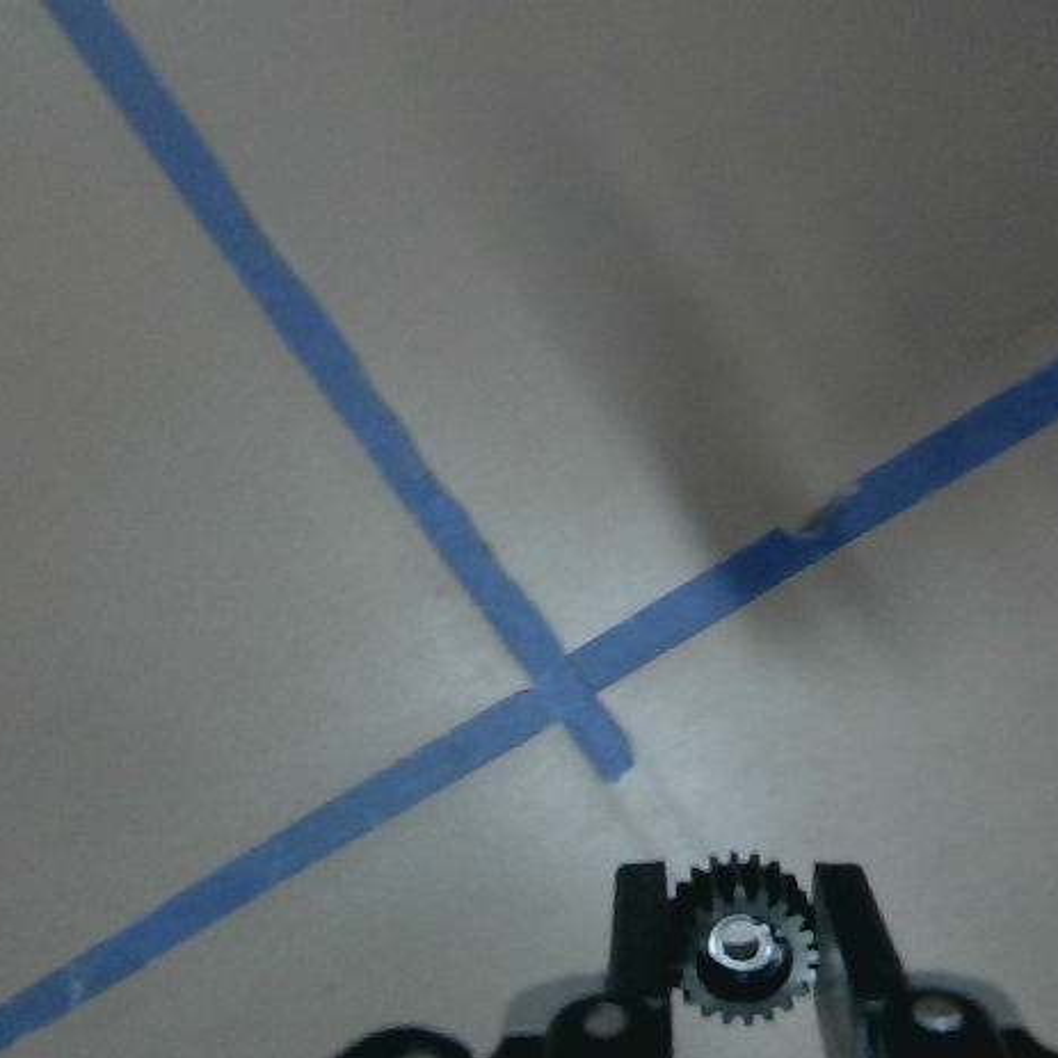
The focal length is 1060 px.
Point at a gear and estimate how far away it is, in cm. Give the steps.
Position in the image: (743, 919)
Edges: (743, 860), (749, 1022)
Size in the image = √((749 − 743)² + (1022 − 860)²) = 162 px
Physical size ≈ 2.2 cm
Distance from the camera = focal length × physical size ÷ size in the image = 1060 × 2.2 ÷ 162 = 14.4 cm
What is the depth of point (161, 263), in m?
0.197
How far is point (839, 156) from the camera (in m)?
0.186
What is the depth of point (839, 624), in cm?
21.0
